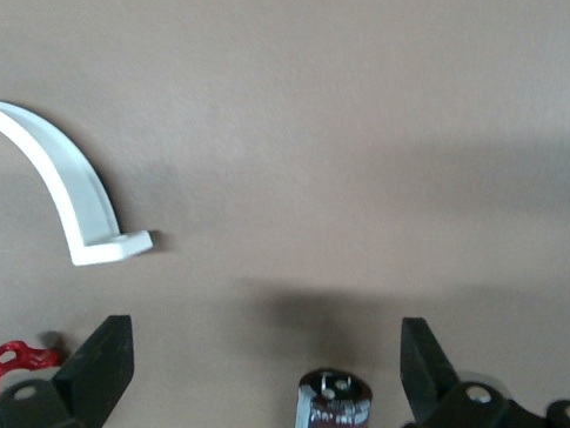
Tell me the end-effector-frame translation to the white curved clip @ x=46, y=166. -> left 9.7 cm, up 6.1 cm and forward 3.6 cm
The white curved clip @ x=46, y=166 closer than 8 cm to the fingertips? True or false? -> false
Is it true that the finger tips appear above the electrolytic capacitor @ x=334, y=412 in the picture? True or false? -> true
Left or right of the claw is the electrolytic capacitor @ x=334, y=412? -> right
